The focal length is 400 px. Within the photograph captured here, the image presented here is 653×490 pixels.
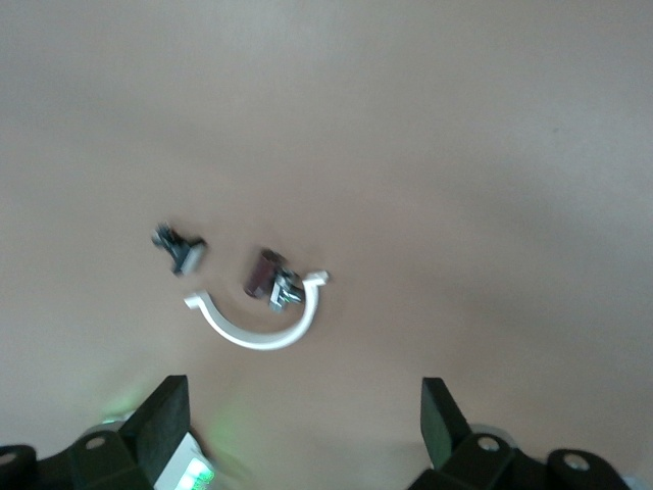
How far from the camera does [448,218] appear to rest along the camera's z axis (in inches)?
18.39

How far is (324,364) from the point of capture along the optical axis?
1.873 feet

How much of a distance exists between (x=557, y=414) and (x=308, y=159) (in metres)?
0.487

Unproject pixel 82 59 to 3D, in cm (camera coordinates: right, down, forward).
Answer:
(-29.1, -22.3, 46.1)

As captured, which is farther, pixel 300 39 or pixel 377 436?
pixel 377 436

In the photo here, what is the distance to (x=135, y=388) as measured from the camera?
0.644m

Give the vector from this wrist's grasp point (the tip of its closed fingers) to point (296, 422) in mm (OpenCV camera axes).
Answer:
(-42, 209, 456)

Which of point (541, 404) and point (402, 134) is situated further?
point (541, 404)

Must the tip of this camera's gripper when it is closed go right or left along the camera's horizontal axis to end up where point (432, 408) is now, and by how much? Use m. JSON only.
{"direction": "right", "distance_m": 0.046}

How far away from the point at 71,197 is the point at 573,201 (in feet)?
2.064

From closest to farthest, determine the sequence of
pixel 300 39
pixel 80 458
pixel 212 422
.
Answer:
pixel 80 458 → pixel 300 39 → pixel 212 422

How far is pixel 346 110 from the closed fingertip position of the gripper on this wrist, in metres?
0.351

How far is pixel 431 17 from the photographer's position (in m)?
0.395

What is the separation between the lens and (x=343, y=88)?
43.1cm

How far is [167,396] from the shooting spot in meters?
0.131

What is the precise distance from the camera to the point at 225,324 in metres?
0.563

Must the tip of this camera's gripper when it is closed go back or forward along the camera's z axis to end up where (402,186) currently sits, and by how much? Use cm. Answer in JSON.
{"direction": "forward", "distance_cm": 29.7}

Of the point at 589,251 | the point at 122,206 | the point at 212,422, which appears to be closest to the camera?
the point at 589,251

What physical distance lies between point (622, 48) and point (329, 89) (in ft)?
0.954

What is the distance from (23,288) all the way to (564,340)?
0.778 meters

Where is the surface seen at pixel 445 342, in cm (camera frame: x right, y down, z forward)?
(15.5, 12.5, 52.9)

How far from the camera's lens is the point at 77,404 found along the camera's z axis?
678 mm

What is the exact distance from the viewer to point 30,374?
2.187 feet

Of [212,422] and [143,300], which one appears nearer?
[143,300]

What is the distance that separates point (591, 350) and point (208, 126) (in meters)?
0.555

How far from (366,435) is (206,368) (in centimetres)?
26.8

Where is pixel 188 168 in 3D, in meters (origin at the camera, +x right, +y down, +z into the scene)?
(-0.176, -0.100, 0.491)
